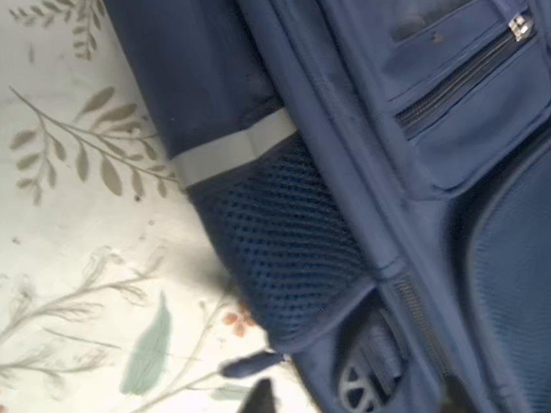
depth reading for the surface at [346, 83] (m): 0.14
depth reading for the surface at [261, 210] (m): 0.15
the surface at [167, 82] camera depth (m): 0.14
